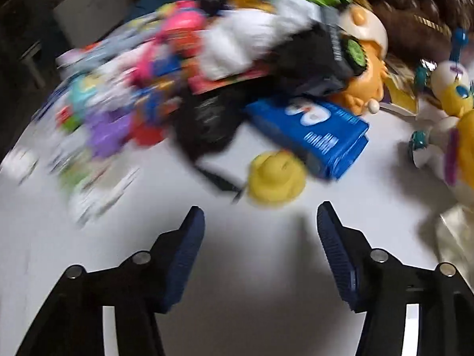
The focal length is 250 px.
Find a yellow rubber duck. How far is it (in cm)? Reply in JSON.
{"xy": [276, 178], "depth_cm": 14.4}
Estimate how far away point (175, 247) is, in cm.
8.0
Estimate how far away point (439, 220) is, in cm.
10.7
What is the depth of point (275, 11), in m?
0.129
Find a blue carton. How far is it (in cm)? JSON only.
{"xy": [314, 124], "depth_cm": 15.3}
